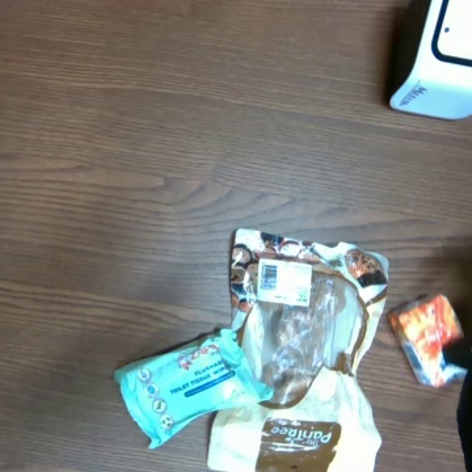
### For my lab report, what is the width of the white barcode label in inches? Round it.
2 inches

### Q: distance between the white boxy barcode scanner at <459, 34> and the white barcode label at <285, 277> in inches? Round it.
11 inches

